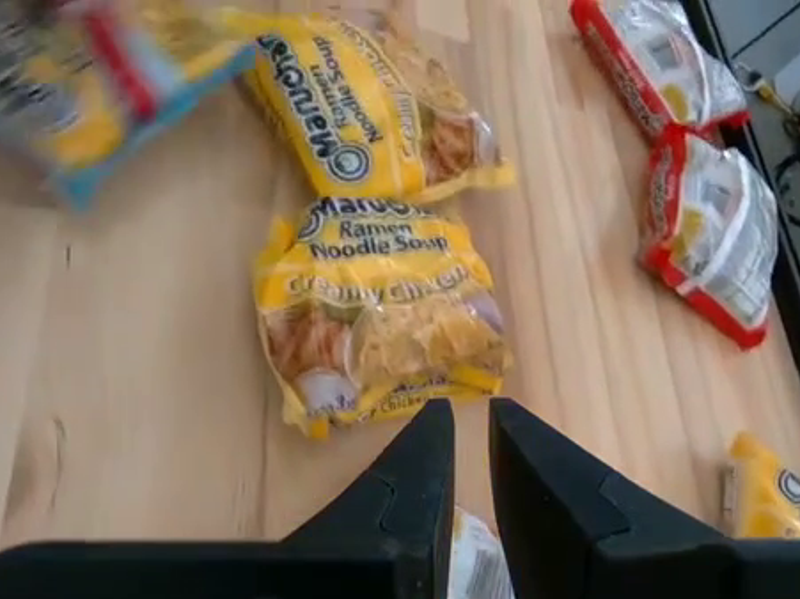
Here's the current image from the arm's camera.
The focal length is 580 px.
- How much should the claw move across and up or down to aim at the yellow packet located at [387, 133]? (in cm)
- 2.9 cm left, then 4.3 cm up
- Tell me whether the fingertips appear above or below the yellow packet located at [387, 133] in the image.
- Below
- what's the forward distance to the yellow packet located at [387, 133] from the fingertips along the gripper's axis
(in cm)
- Approximately 21.5 cm
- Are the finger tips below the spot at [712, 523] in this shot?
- No
